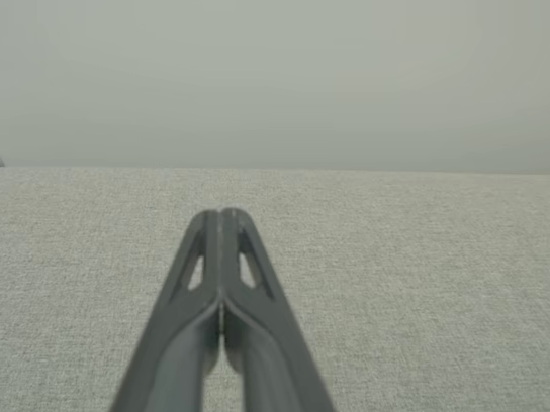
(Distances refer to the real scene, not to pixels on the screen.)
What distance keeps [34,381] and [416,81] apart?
516mm

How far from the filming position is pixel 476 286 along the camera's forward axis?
1.077ft

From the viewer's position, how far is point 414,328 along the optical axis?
11.35 inches

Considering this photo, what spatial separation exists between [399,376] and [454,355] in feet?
0.124

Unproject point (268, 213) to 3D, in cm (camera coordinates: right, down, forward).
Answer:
(-0.6, 0.5, 37.0)

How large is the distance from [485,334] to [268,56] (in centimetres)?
37.5

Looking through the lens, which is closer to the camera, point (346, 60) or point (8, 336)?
point (8, 336)

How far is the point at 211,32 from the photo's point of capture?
1.746ft

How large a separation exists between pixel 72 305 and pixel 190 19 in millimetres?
360

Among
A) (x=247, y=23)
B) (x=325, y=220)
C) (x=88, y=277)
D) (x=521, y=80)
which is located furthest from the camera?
(x=521, y=80)

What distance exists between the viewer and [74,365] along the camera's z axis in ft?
0.791

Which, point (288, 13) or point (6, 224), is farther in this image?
point (288, 13)

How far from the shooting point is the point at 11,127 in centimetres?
55.0

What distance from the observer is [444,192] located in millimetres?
429

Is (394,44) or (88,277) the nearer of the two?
(88,277)

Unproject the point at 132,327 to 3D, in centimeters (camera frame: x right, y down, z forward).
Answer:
(-7.8, 6.7, 26.5)

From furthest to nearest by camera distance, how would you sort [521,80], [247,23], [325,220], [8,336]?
[521,80], [247,23], [325,220], [8,336]

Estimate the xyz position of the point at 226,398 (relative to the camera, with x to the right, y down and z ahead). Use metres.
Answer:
(-0.023, 0.091, 0.236)

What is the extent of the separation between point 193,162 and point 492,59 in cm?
36.6

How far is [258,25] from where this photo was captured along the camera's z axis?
53.5 cm

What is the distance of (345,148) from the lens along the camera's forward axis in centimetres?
63.1

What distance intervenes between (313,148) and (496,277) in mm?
324

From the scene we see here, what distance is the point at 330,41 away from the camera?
0.557 meters
